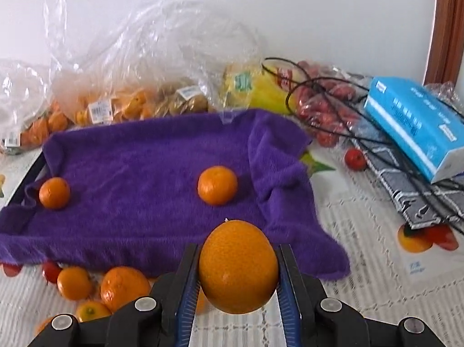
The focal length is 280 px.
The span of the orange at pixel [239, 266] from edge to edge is 2.9 cm.
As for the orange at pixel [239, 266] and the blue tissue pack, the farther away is the blue tissue pack.
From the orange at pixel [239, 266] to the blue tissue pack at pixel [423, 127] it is 29.0 cm.
